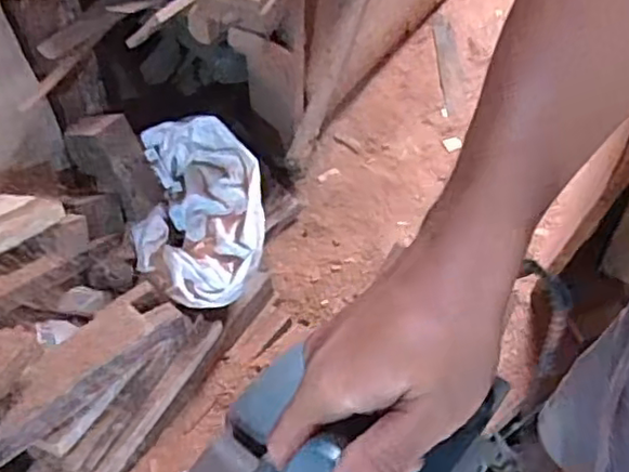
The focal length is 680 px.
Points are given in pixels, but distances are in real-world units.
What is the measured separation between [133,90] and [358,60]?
22.45 inches

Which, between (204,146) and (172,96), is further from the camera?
(172,96)

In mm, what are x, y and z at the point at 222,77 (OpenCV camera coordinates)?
(-235, -409, 1796)

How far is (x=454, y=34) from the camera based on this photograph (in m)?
1.964

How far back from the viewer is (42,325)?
4.200 feet

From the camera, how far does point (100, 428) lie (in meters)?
1.158

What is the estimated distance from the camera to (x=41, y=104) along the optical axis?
1.270 metres

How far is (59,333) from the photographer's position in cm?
130.6

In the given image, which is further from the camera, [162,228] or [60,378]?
[162,228]

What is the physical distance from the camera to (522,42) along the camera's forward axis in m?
0.367

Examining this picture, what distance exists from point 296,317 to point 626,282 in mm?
726

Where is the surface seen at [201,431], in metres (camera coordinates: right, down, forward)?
(-0.219, 0.383, 1.343)

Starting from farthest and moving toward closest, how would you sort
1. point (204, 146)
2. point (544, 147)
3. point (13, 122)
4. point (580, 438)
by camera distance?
point (204, 146)
point (13, 122)
point (580, 438)
point (544, 147)

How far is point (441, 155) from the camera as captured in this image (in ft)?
5.810

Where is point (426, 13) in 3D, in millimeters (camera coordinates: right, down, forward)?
(327, -647, 1986)

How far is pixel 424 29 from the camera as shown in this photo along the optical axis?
1.975 meters

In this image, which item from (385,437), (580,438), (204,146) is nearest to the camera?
(385,437)

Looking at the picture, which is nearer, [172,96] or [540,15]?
[540,15]

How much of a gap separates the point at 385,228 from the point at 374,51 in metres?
0.525

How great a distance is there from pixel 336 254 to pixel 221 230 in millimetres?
376

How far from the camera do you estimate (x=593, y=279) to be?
1435 mm

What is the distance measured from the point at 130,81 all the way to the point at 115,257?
0.528m

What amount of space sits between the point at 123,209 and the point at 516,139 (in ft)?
3.919
